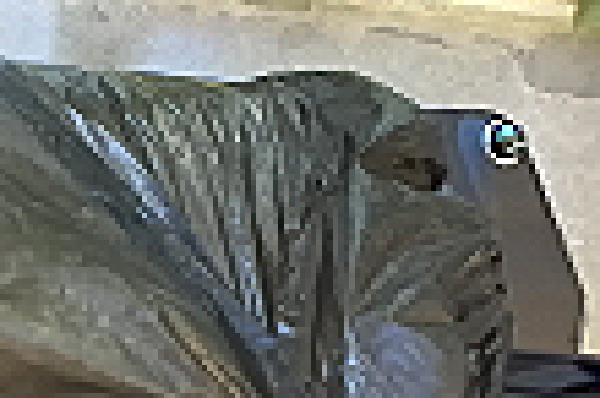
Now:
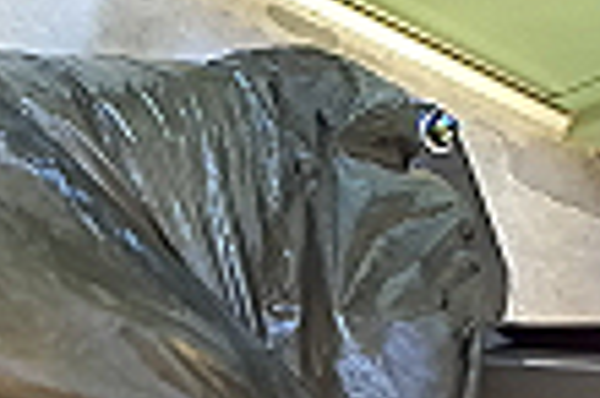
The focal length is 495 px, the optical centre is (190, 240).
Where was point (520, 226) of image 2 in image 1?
[548, 134]
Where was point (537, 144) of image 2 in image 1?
[546, 42]
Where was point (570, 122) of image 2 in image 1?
[575, 8]
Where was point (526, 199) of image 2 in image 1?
[548, 105]
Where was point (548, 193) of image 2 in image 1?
[569, 92]
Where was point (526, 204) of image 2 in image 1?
[549, 110]
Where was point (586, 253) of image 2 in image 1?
out of view
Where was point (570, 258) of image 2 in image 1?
out of view
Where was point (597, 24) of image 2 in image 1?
out of view
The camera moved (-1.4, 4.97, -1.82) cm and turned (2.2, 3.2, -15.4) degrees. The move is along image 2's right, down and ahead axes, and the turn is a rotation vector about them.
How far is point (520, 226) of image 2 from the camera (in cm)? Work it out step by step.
Match in image 1: (548, 134)
Lens distortion: small
With the camera's turn undone = (548, 134) rotated by (-2.2, -3.2, 15.4) degrees = (518, 248)
Shift in y = 248 − 226 = 22 px
Pixels from centre = 248 − 240 = 8 px
Depth = (focal length × move down − pixels from centre × move ahead) ÷ shift = (495 × 4.97 − 8 × (-1.82)) ÷ 22 = (2460.15 − (-14.56)) ÷ 22 = 2474.71 ÷ 22 = 112.5 cm
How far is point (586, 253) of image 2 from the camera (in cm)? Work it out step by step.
Match in image 1: out of view, so can't triangulate
Depth by eye ≈ 118.6 cm
